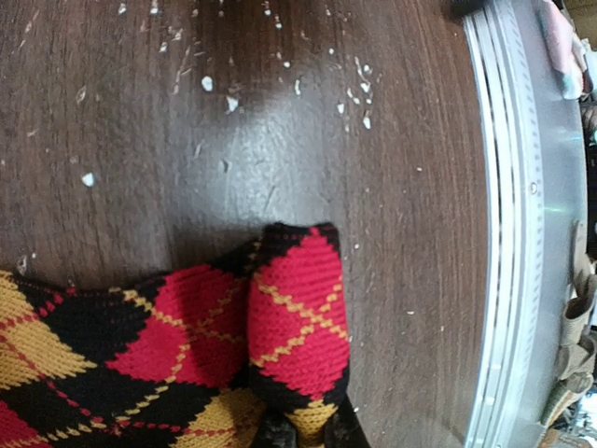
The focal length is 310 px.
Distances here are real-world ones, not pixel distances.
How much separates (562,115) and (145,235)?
52.7cm

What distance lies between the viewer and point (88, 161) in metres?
0.064

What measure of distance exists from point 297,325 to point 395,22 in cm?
13.9

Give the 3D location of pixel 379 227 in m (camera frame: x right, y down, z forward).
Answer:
(0.028, -0.002, 0.119)

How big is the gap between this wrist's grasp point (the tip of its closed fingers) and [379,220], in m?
0.069

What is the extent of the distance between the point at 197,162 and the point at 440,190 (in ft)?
0.372

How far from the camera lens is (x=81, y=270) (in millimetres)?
64

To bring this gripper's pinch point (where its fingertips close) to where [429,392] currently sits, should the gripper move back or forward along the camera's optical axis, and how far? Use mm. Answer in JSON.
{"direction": "forward", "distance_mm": 60}

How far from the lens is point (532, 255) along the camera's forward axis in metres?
0.229

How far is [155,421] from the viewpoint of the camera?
0.068 m

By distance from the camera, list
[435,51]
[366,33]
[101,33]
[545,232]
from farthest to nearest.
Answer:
1. [545,232]
2. [435,51]
3. [366,33]
4. [101,33]

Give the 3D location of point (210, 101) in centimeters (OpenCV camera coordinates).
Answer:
(-2.7, -3.7, 8.1)

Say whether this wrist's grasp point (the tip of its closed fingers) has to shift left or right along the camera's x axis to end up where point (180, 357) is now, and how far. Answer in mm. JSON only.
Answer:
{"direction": "left", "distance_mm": 34}

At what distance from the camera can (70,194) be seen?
0.062 meters

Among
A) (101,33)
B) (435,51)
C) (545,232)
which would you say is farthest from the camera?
(545,232)

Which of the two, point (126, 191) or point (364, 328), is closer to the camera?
point (126, 191)

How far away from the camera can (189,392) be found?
7.5 centimetres

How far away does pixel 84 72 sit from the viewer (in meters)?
0.060

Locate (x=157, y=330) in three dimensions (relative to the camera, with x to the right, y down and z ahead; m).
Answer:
(-0.037, 0.024, 0.070)

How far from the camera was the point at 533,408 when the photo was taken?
333 millimetres

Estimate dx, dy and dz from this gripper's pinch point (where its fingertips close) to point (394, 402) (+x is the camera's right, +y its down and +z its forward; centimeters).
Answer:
(4.2, 3.0, 4.2)

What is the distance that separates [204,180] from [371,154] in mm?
64

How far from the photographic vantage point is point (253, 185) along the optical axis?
9.0 centimetres

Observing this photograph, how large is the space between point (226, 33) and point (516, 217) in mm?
228

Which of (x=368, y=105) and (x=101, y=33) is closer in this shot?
(x=101, y=33)

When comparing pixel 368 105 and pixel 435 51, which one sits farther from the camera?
pixel 435 51

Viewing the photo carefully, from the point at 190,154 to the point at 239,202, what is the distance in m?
0.019
